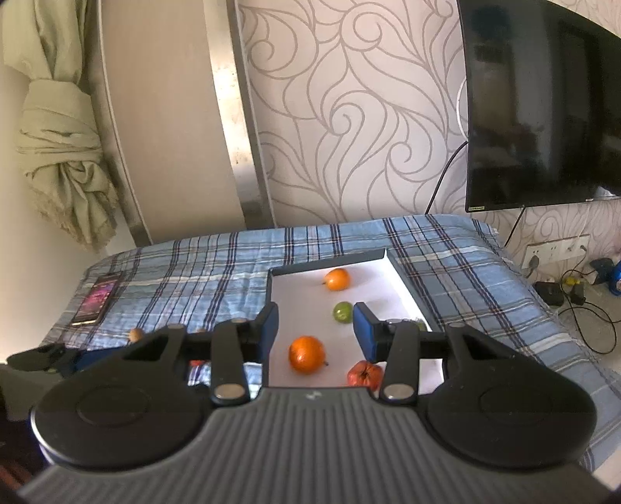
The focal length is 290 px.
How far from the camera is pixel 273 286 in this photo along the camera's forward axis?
396 mm

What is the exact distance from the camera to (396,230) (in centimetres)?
51.5

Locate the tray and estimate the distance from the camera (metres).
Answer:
(404, 285), 0.347 metres

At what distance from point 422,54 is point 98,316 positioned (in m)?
0.826

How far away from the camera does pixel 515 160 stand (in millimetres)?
522

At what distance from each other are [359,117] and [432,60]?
8.68 inches

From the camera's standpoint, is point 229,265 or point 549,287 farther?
point 549,287

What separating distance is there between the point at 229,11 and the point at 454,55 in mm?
492

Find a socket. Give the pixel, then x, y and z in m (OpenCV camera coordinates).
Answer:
(555, 252), at (0.811, 0.048, 0.721)

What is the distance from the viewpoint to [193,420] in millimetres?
44

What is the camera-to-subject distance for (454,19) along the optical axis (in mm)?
452

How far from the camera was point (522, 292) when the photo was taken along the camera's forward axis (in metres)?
0.326

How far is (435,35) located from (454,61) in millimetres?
73

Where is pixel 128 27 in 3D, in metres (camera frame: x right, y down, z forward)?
(-0.430, -0.487, 0.421)

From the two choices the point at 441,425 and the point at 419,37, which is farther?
the point at 419,37

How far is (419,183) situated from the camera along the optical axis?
648mm

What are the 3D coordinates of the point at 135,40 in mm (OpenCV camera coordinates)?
(-407, -449, 441)

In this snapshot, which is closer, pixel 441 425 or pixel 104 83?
pixel 441 425

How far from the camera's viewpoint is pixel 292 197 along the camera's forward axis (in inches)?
26.63
